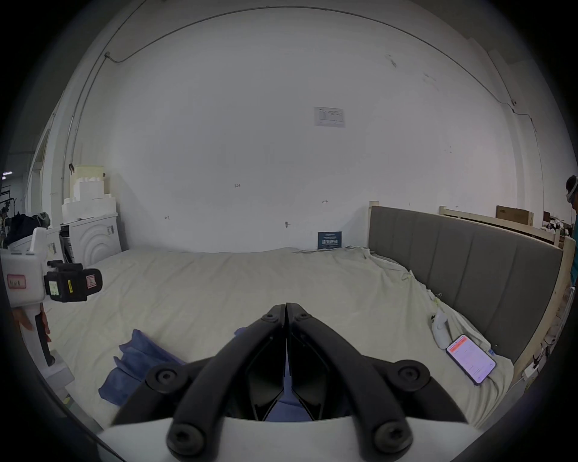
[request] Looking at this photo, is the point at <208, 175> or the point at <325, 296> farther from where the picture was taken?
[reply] the point at <208, 175>
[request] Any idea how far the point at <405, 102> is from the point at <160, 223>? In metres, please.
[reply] 2.366 meters
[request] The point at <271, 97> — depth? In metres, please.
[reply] 1.004 meters
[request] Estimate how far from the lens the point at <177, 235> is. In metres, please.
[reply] 1.194 meters
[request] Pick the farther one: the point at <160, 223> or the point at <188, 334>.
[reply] the point at <160, 223>
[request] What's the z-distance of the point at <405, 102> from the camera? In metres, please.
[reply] 0.988 meters
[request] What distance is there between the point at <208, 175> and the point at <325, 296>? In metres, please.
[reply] 1.104 meters
